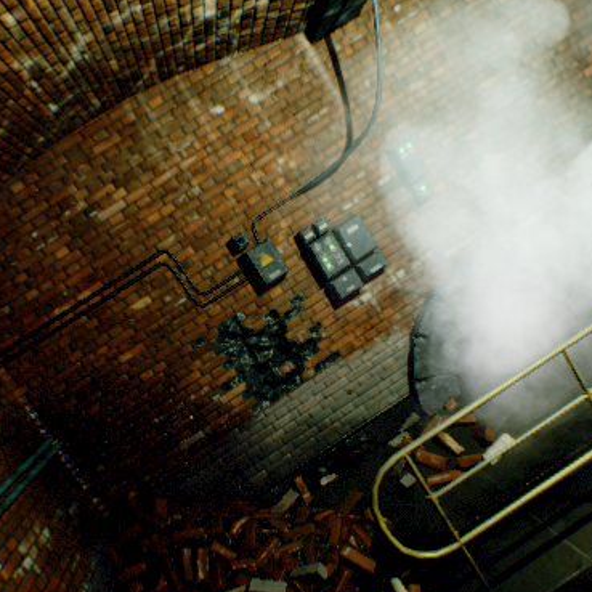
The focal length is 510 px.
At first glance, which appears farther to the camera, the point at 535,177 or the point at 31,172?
the point at 535,177

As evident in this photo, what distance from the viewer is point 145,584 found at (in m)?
4.44

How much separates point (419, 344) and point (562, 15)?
3.74 meters

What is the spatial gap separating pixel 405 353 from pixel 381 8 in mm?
3512

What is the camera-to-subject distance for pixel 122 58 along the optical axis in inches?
166

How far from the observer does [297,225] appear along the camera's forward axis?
533 cm

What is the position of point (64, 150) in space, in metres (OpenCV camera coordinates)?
(-2.24, -1.40, 4.94)

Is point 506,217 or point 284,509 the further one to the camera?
point 506,217

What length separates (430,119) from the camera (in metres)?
5.51

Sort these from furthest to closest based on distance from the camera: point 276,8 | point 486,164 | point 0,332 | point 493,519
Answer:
point 486,164
point 0,332
point 276,8
point 493,519

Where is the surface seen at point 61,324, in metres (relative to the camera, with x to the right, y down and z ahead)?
(-2.32, 0.29, 4.94)

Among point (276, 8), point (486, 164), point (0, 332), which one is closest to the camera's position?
point (276, 8)

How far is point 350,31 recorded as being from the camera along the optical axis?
17.5 ft

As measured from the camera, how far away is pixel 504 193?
5.67m

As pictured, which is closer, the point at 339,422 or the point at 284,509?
the point at 284,509

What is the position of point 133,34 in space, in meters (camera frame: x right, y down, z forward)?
(-1.24, -1.97, 3.96)

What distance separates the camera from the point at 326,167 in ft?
17.6

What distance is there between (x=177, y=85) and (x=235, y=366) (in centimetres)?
283

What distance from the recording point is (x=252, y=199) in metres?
5.24

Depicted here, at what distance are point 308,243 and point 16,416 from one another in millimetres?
3319

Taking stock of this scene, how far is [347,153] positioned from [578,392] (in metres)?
3.12

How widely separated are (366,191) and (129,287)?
262cm

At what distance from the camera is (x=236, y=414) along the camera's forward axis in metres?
5.29
